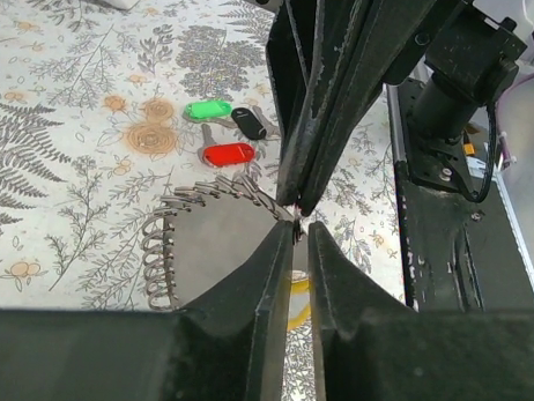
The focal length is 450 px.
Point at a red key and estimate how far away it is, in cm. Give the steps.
Pixel: (222, 155)
Edge pixels: (204, 157), (254, 151)
Size in pixels = √((254 − 204)² + (157 − 151)²) = 50 px
True size ≈ 4.8 cm
Distance = focal length × true size ÷ size in pixels = 450 × 4.8 ÷ 50 = 43.2 cm
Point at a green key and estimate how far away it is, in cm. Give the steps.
Pixel: (215, 109)
Edge pixels: (186, 112), (230, 107)
Size in pixels = √((230 − 186)² + (112 − 107)²) = 44 px
True size ≈ 4.5 cm
Distance = focal length × true size ÷ size in pixels = 450 × 4.5 ÷ 44 = 46.0 cm
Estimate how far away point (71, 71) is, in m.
0.427
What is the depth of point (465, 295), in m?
0.372
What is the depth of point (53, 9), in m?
0.489
